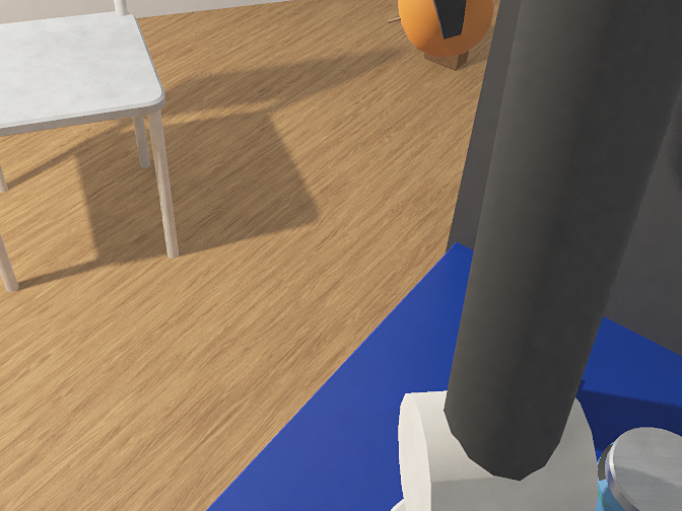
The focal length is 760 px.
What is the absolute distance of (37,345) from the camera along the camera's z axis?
167.7 centimetres

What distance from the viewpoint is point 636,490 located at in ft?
1.776

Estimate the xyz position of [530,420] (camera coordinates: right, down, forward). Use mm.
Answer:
(104, 90, 415)

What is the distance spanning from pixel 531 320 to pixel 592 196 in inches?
2.96

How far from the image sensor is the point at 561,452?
454 millimetres

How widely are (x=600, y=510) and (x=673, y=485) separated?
0.184 feet

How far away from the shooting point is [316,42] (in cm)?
270.3

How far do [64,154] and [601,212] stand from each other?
2.059 meters

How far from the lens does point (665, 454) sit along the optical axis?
564 mm

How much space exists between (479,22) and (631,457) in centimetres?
34.2

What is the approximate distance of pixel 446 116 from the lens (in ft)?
7.929

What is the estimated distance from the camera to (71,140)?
221.0 cm

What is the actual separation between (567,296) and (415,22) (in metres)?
0.286

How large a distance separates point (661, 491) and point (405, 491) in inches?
7.38

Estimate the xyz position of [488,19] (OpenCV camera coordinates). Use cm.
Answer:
(11.1, -17.7, 56.9)

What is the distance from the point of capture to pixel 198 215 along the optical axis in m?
2.012

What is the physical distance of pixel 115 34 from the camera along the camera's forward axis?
1.753 metres

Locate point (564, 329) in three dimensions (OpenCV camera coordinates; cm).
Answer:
(11.0, 3.6, 37.3)
